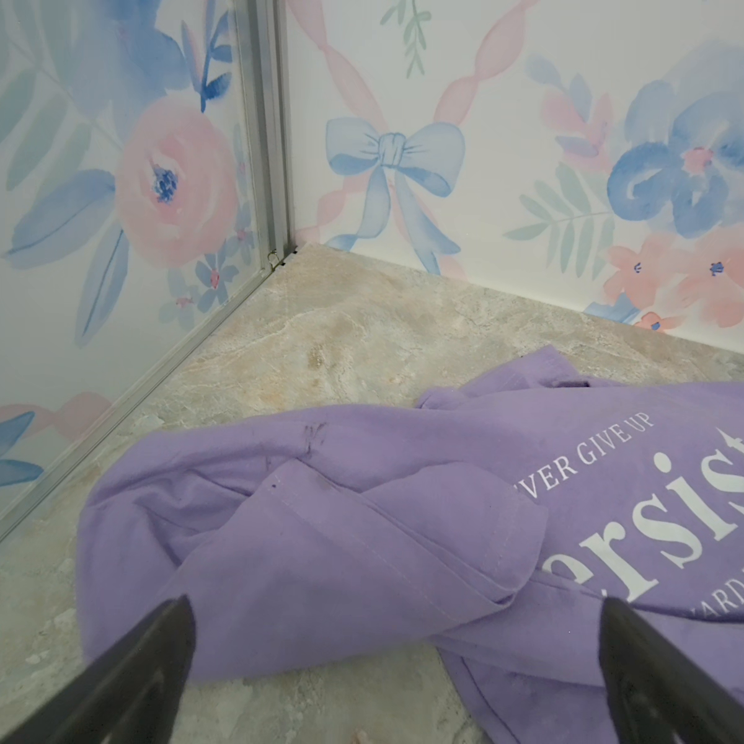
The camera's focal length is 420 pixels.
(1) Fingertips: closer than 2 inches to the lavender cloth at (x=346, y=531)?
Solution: nope
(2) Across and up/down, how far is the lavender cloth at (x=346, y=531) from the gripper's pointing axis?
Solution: left: 0.8 inches; down: 2.3 inches
